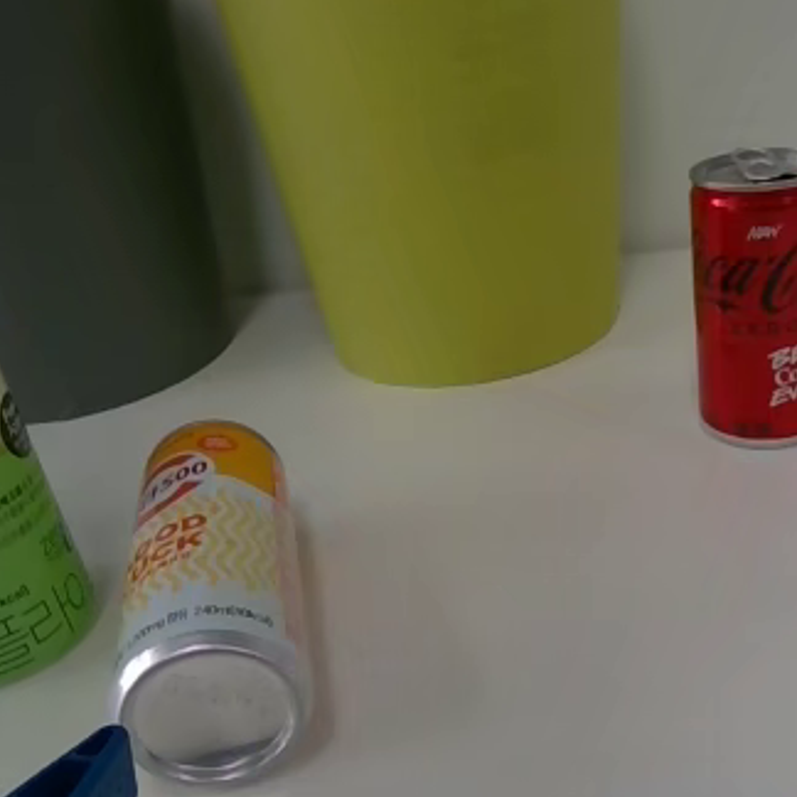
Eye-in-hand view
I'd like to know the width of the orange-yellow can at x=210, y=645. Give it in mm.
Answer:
49
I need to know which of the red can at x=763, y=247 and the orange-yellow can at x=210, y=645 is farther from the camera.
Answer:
red can
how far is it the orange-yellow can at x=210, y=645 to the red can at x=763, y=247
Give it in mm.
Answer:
226
